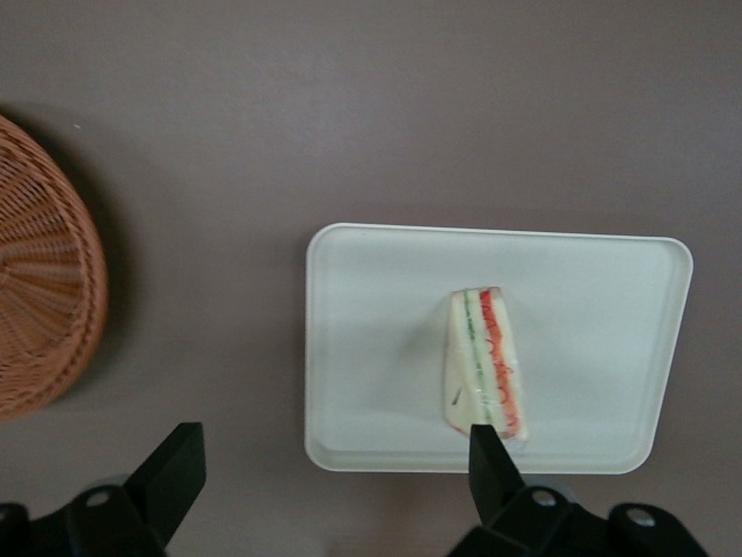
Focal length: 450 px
How far into the scene is the tray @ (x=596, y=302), counting from the camera?
Answer: 17.8 inches
Aligning with the round reddish-brown wicker basket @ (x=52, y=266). Lateral correction? Vertical correction?
Answer: left: 11.1 inches / up: 1.1 inches
Give the horizontal offset in the image from the fingertips to the tray.
Answer: right: 9.4 inches
By how much should the gripper move forward to bring its tips level with the round reddish-brown wicker basket?
Answer: 10.1 inches
